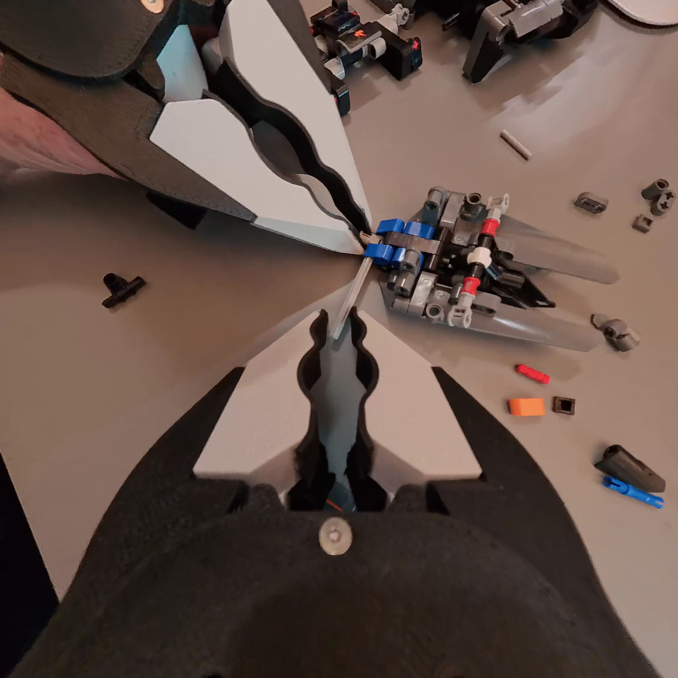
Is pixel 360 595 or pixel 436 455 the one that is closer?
pixel 360 595

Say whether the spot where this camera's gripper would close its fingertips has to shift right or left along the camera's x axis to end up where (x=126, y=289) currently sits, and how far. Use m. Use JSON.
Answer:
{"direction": "left", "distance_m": 0.117}

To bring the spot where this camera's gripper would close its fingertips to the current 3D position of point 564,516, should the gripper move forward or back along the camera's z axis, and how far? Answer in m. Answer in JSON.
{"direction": "back", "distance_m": 0.096}

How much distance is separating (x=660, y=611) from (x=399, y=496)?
16.6 cm

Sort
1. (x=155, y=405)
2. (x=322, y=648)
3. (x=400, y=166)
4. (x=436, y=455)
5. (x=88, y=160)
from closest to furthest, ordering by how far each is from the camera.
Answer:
(x=322, y=648)
(x=436, y=455)
(x=88, y=160)
(x=155, y=405)
(x=400, y=166)

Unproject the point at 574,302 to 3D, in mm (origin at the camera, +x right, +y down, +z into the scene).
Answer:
(127, -20, 153)

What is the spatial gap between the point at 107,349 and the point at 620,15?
0.391 m

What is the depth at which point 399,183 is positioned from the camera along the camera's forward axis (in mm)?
172

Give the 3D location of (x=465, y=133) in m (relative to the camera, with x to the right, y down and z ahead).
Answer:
(0.079, -0.129, 0.178)

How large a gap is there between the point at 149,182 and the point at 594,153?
0.239m

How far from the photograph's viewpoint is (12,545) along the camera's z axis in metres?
0.139

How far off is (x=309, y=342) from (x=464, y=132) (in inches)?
6.86

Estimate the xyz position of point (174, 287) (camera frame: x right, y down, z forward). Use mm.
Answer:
(-94, -29, 162)

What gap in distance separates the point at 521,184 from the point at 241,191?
162 mm

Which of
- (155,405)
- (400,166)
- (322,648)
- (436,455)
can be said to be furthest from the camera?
(400,166)

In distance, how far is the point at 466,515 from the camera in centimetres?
5.6

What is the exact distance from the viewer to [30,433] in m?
0.146

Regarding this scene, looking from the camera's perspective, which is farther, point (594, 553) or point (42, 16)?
point (594, 553)

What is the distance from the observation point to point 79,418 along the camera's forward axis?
14.7 centimetres

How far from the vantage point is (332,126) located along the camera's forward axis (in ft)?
0.400

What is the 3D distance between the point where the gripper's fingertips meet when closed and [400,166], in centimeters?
10.1

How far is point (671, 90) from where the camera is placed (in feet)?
0.590

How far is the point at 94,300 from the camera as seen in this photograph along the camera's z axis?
6.34 inches

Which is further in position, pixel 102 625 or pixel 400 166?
pixel 400 166

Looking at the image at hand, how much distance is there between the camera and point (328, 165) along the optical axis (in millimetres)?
126

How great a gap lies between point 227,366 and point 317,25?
8.59 inches

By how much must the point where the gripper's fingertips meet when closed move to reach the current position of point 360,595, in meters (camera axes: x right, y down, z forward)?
(0.003, 0.053, -0.110)
